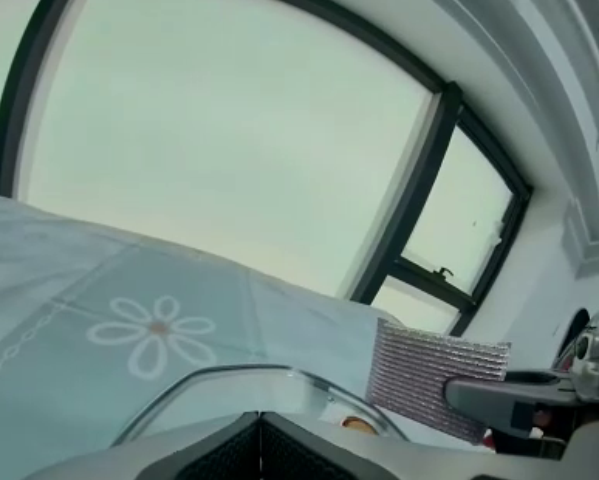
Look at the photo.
Which is further off, the spot at pixel <469, 293> or the spot at pixel <140, 398>?
=> the spot at pixel <469, 293>
Which is further off, the spot at pixel <183, 298> or the spot at pixel <362, 361>?
=> the spot at pixel <362, 361>
Which is further off, the spot at pixel <127, 335> or the spot at pixel <397, 250>?
=> the spot at pixel <397, 250>
The spot at pixel <200, 301> — depth? No need to be exact. Spell it out.
=> thirteen inches
